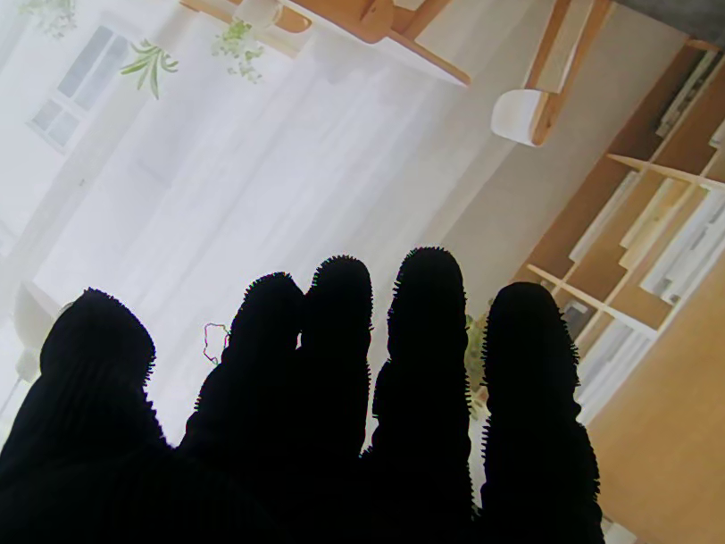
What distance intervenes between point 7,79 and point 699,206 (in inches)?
29.57

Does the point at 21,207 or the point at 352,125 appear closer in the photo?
the point at 352,125

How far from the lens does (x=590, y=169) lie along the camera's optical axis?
43.1 cm

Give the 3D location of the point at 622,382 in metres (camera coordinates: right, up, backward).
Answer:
(0.199, -0.086, -0.402)

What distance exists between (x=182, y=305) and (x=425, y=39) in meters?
0.344

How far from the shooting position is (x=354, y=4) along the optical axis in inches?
19.03

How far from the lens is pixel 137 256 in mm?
489

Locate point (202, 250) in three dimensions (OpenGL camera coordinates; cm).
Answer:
(-16.2, 2.2, -47.6)

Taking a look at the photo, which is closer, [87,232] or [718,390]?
[718,390]

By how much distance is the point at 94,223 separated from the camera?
0.503m

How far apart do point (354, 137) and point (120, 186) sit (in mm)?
259

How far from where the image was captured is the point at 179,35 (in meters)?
0.519

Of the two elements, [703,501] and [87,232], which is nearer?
[703,501]

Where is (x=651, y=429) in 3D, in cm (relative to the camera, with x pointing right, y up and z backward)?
(21.8, -12.0, -39.6)

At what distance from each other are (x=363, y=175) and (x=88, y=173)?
0.311 m

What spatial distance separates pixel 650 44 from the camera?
44.2 cm

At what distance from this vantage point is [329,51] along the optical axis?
481 mm

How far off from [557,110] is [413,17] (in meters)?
0.158

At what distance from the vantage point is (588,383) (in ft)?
1.331

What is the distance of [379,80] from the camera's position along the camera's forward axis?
47.0 cm

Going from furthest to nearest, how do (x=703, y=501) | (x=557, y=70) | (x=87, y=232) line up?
(x=87, y=232), (x=557, y=70), (x=703, y=501)

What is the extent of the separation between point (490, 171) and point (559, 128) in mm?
66

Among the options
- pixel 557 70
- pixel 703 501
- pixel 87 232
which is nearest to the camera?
pixel 703 501
